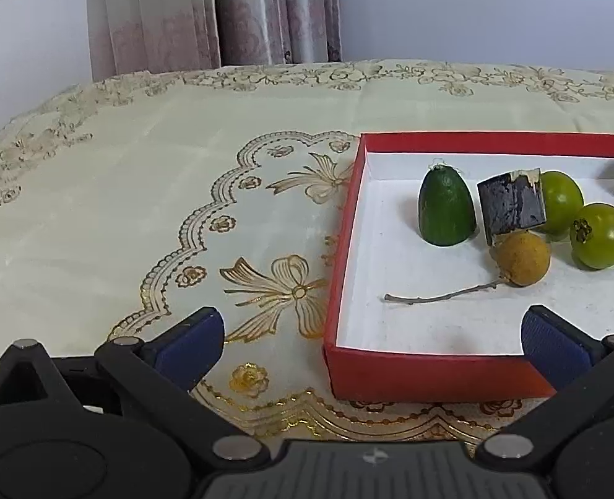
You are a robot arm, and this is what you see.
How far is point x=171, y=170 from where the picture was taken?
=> That's 14.5 inches.
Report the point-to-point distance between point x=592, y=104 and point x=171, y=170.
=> Somewhere around 16.8 inches.
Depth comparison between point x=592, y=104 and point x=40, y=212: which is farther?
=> Point x=592, y=104, I'd say.
